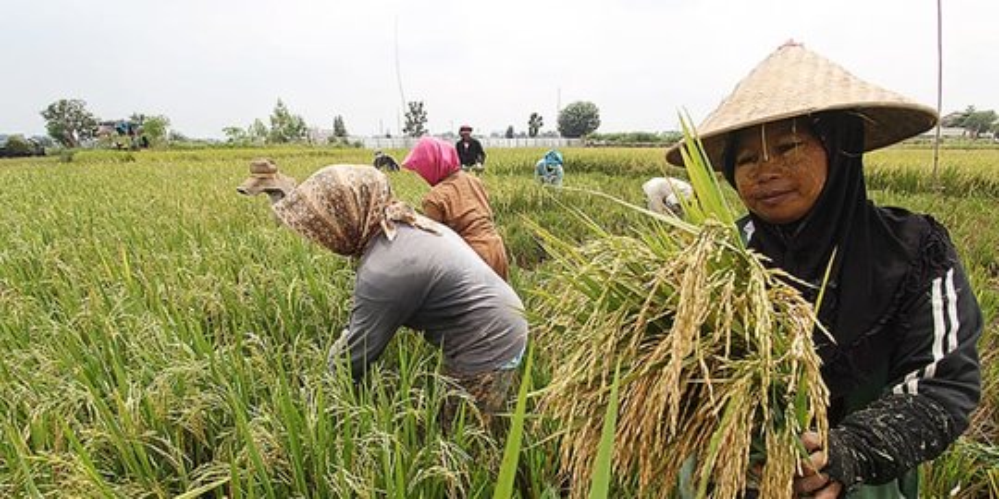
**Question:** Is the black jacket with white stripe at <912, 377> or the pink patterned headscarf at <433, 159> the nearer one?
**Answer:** The black jacket with white stripe is the nearer one.

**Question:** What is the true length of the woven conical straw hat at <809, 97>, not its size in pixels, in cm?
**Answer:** I'd guess 42.1 cm.

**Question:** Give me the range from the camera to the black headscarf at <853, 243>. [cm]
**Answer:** Roughly 103.2 cm.

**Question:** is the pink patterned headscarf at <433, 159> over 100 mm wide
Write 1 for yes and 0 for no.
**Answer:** 1

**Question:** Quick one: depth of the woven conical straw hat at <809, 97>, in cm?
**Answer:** I'd estimate 95.4 cm.

